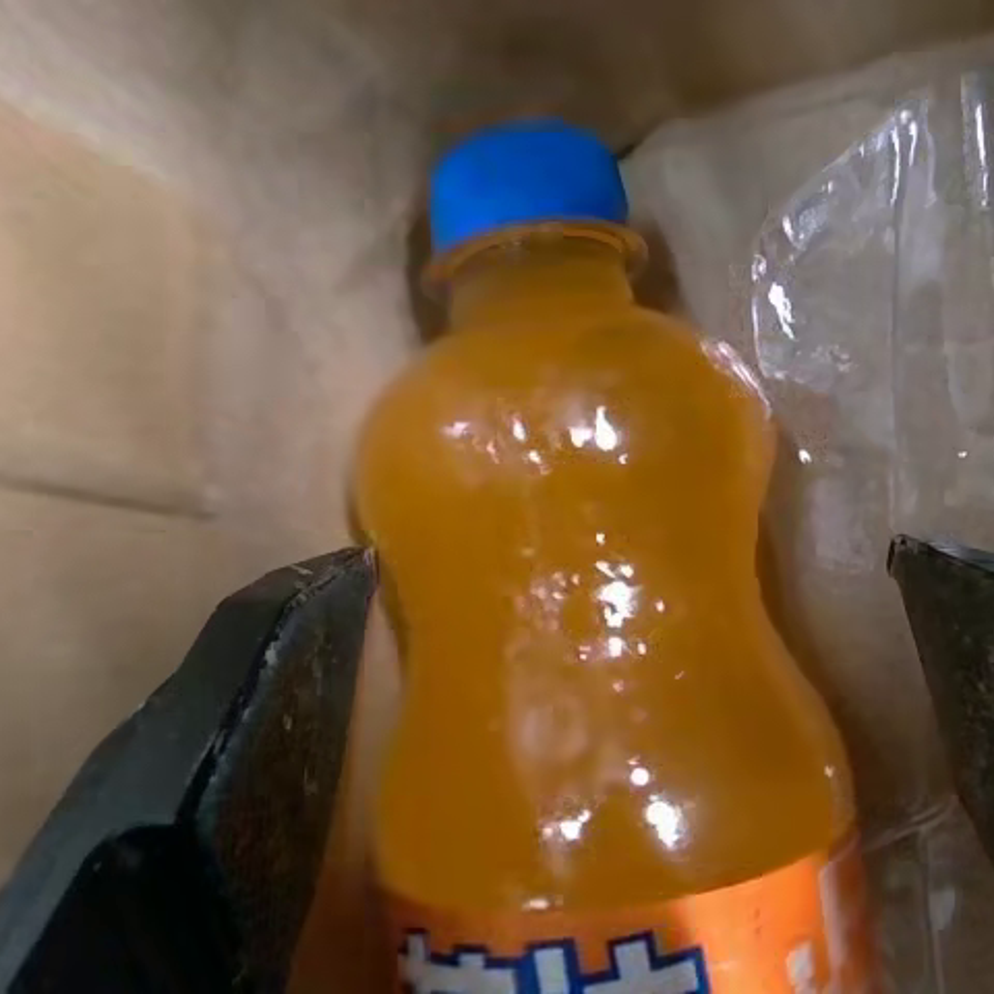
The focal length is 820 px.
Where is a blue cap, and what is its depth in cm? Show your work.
Position in the image: (518, 170)
Opposite edges: (431, 194), (615, 164)
Span in pixels = √((615 - 431)² + (194 - 164)²) = 186 px
Actual span ≈ 2.4 cm
Distance = focal length × actual span / span in pixels = 820 × 2.4 / 186 = 10.6 cm
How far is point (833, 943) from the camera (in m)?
0.087
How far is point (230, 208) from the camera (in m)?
0.106
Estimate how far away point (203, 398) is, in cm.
9.9
